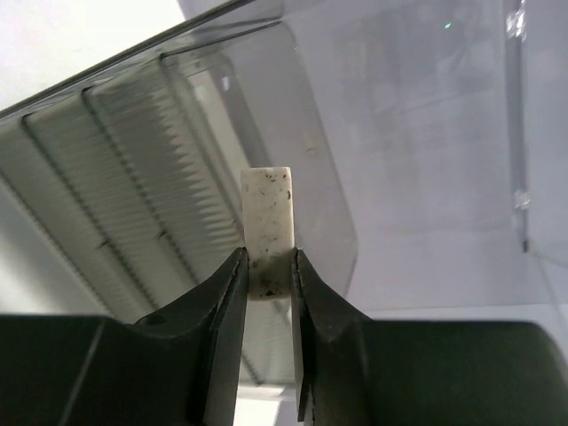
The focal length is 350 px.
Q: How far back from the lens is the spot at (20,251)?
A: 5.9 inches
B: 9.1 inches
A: B: 9.1 inches
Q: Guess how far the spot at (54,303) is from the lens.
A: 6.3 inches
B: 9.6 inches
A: B: 9.6 inches
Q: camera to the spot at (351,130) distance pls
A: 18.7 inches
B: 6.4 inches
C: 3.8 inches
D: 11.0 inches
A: A: 18.7 inches
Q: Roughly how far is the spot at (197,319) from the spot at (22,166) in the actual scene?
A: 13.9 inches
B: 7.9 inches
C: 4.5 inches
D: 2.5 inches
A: B: 7.9 inches
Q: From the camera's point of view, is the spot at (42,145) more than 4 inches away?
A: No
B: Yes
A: B: Yes
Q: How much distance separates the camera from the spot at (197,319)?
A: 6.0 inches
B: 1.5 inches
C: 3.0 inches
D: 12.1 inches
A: C: 3.0 inches
